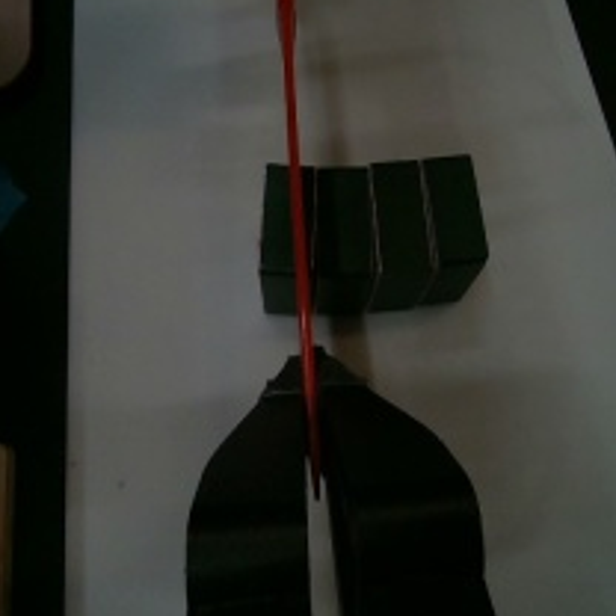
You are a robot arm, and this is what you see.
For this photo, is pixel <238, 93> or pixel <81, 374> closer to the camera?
pixel <81, 374>
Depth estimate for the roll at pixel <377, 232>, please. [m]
0.154
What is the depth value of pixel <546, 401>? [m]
0.173
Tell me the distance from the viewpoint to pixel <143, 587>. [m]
0.156
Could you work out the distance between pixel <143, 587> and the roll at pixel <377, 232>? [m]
0.122
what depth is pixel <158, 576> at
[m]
0.157
